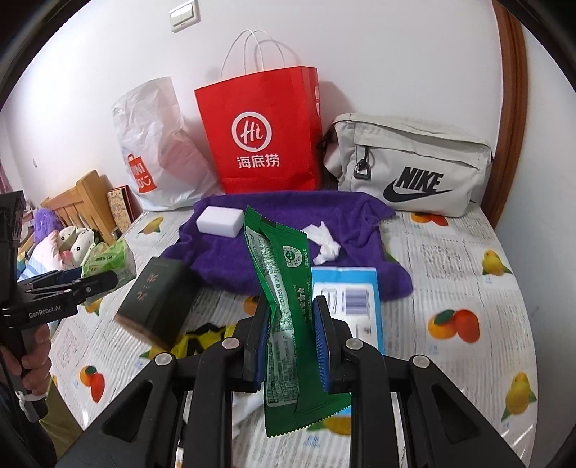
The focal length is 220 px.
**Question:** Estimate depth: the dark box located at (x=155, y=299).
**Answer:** 9.3 in

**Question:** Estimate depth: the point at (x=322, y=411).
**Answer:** 3.3 in

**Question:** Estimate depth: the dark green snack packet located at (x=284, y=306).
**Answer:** 4.0 in

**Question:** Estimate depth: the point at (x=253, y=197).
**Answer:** 17.2 in

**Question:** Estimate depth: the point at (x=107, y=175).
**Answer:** 27.4 in

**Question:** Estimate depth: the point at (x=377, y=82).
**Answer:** 14.3 in

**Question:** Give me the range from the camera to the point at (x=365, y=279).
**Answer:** 9.0 in

